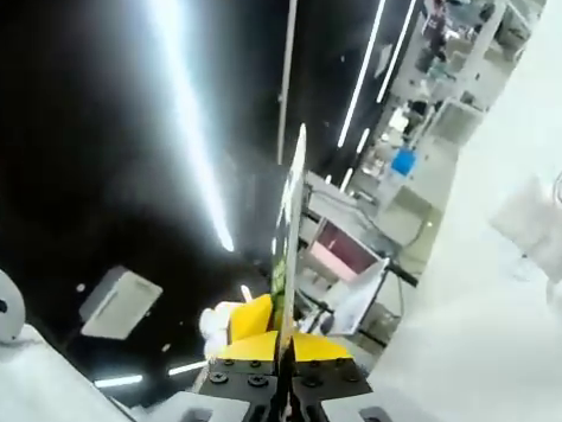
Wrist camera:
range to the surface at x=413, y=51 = 3.35 m
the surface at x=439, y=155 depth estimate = 2.19 m
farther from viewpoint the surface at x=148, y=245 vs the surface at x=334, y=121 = The surface at x=334, y=121
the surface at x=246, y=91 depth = 2.72 m
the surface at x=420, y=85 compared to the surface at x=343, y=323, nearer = The surface at x=343, y=323
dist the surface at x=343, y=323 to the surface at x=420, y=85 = 4.61 m
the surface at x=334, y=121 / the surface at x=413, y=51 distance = 2.11 m
